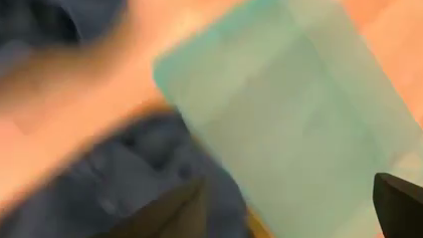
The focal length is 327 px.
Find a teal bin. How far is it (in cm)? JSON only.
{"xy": [295, 113], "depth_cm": 36.7}
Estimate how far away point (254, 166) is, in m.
0.352
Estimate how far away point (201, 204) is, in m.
0.097
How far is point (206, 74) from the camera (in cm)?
34.0
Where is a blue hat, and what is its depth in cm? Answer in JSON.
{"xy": [113, 194], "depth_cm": 23.4}
